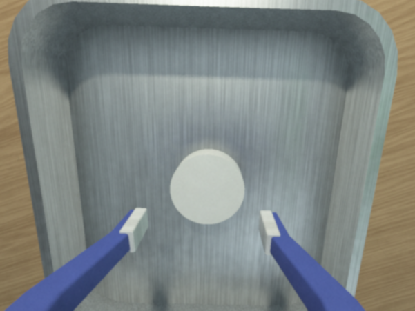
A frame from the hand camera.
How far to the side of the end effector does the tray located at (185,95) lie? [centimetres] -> Left by 1.8 cm.
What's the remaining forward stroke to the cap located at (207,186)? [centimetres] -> 3.3 cm.
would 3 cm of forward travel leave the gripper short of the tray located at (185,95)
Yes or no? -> Yes.
